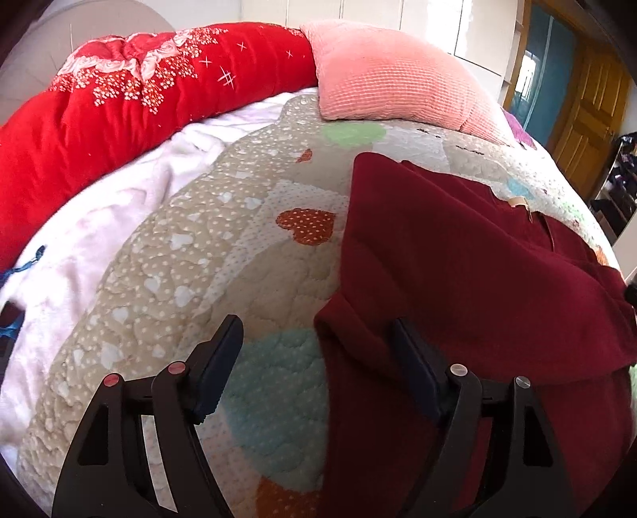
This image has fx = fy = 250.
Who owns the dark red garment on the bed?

The photo can't tell me who owns it.

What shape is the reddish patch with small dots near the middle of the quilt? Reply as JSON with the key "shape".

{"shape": "heart"}

Of the dark red garment near (470, 255) and the quilted bedcover near (223, 255), which has the smaller depth?

dark red garment

Checking: how far is the spot at (450, 137) from my camera right now? Measure in cm.

33.3

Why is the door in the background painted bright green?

The door in the background isn't bright green; it's a brown, wooden-looking door.

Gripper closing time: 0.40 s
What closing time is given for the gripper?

0.40 s

